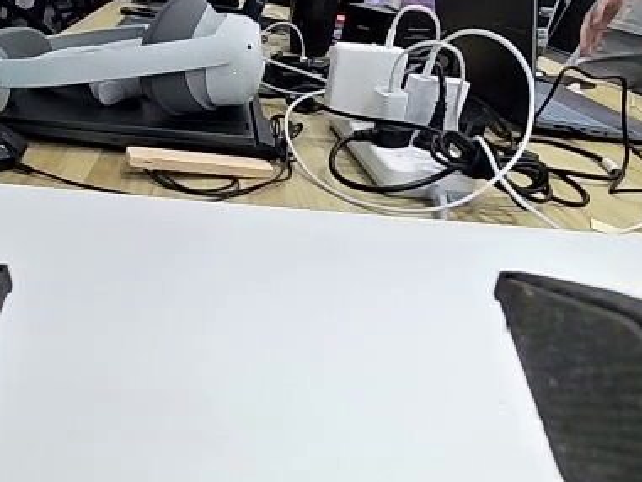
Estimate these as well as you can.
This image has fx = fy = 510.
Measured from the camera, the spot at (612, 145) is 77.3 cm away.
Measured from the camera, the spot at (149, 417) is 21.8 cm away.
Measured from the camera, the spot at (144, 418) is 21.7 cm away.
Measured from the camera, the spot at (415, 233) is 42.9 cm away.
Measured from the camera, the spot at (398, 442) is 23.6 cm away.
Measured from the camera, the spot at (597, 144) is 77.0 cm away.
